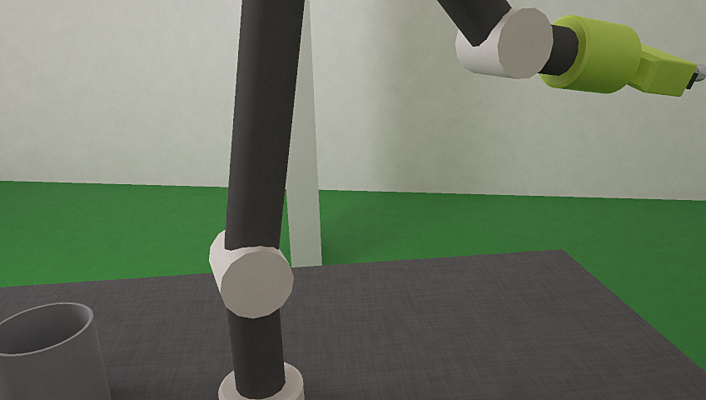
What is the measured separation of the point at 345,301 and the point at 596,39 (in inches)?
16.79

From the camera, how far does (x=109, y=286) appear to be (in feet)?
2.463

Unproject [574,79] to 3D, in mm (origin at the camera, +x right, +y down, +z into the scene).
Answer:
(212, -115, 497)

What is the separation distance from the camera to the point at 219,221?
2.813m

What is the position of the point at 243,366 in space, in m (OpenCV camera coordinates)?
(-0.097, 0.147, 0.458)

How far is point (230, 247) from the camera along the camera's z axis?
426mm

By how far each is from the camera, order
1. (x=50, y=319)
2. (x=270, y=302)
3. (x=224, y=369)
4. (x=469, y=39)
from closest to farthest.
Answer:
(x=270, y=302) < (x=469, y=39) < (x=50, y=319) < (x=224, y=369)

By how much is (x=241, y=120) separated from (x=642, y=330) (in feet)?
1.730

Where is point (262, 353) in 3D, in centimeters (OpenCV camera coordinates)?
(-7.9, 13.4, 45.4)

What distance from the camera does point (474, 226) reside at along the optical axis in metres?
2.661

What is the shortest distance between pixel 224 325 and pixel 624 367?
18.10 inches

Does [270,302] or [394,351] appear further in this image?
[394,351]

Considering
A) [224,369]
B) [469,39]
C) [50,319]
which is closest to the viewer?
[469,39]

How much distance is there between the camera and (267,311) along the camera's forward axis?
432 millimetres

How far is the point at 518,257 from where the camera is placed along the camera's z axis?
80.7cm

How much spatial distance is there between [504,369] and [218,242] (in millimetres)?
330

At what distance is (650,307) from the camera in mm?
1888

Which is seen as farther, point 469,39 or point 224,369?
point 224,369

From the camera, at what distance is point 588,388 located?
52.2 centimetres

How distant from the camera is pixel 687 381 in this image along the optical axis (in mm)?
529

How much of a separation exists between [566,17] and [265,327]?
0.406 metres

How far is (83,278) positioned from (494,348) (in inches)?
82.31
